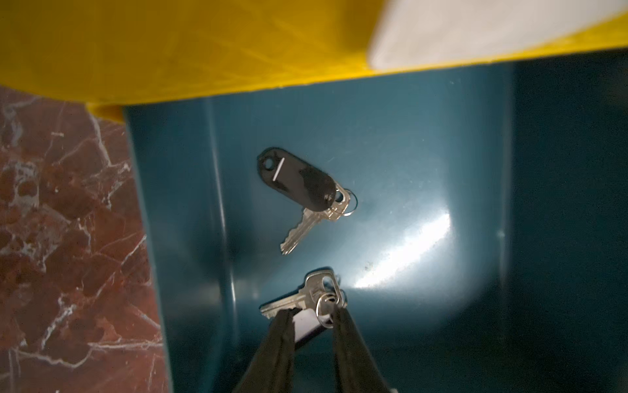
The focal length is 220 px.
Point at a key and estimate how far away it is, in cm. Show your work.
Location: (312, 217)
Endpoints: (280, 246), (348, 192)
Apparent size = √((348 - 280)² + (246 - 192)²) = 87 px
Physical size ≈ 5.3 cm
Distance = focal length · physical size / apparent size = 220 · 5.3 / 87 = 13.4 cm
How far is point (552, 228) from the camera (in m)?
0.111
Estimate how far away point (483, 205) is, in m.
0.129
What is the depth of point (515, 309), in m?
0.138
